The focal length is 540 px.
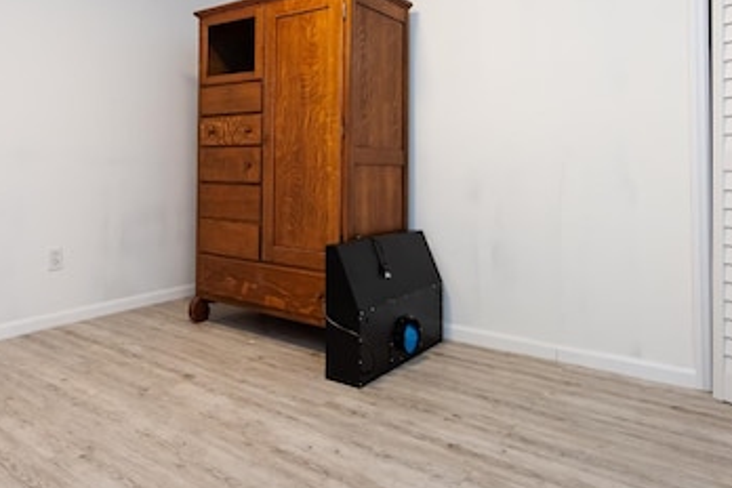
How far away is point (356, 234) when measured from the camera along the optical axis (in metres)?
2.58

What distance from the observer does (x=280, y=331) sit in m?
3.05

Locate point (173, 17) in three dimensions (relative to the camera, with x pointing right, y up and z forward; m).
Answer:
(-1.31, 1.54, 3.36)

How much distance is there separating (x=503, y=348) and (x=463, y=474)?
1.18 metres

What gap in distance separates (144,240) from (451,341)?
6.47ft

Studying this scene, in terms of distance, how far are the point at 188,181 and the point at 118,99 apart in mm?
742

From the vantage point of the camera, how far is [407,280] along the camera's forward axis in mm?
2664

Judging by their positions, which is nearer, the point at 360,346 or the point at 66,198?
the point at 360,346

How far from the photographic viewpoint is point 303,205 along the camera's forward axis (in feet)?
8.53

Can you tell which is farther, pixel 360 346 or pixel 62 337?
pixel 62 337

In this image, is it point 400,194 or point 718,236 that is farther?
point 400,194

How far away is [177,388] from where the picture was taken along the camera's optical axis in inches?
87.0

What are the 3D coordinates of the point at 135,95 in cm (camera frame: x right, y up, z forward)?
(-147, 95, 319)

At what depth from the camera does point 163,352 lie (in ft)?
8.53

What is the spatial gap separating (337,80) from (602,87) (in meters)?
1.18

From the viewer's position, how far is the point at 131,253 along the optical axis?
328cm

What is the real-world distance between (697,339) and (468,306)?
95 cm

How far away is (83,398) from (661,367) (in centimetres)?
234

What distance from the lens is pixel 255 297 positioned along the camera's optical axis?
283 centimetres

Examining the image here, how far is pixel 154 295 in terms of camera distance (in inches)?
136

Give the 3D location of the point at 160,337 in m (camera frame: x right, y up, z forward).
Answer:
(-1.09, -0.48, 2.81)
